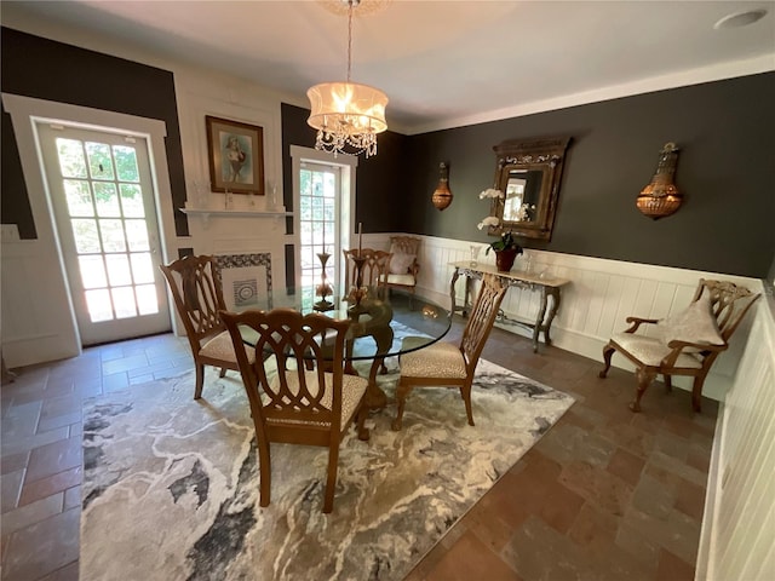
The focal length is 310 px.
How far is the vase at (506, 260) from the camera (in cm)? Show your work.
Edge pixels: (506, 249), (506, 272)
Real size ≈ 24.9 cm
Apparent size = 272 - 249 = 23 px
Distance from the camera = focal length · real size / apparent size = 310 · 24.9 / 23 = 335.6 cm
